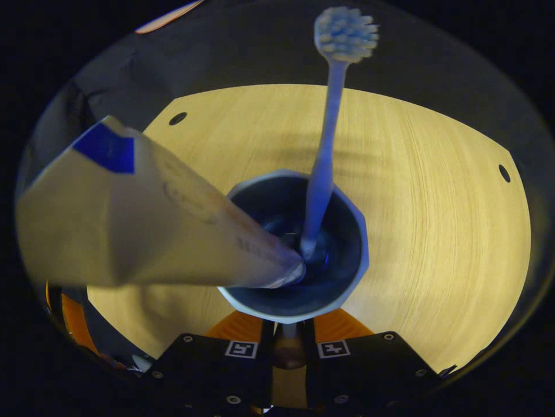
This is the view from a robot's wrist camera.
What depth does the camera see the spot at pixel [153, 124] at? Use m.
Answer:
0.356
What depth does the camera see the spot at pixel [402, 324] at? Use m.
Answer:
0.154
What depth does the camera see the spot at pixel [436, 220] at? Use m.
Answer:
0.190
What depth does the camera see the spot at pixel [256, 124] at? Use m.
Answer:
0.281
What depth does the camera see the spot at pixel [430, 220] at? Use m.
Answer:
0.192
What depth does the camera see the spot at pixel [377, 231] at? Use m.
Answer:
0.200
